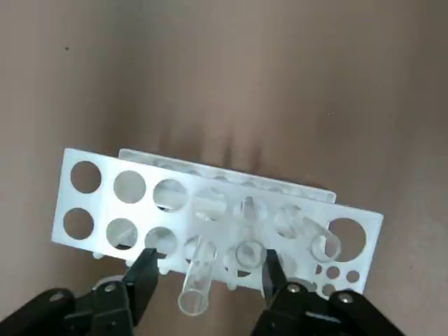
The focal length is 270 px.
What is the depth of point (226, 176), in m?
0.271
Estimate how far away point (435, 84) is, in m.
0.263
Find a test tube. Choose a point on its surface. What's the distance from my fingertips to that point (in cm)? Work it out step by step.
Where the fingertips would meet: pixel (210, 260), depth ≈ 15.6 cm
Test tube: pixel (193, 297), depth ≈ 14.4 cm
Forward = object depth − fingertip depth = 14.4 − 15.6 = -1.2 cm
Right of the fingertips ≈ -0.9 cm
Down from the fingertips ≈ 1.6 cm
Distance = √(forward² + right² + down²) = √((-1.2)² + (-0.9)² + 1.6²) = 2.2 cm
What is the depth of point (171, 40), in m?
0.272
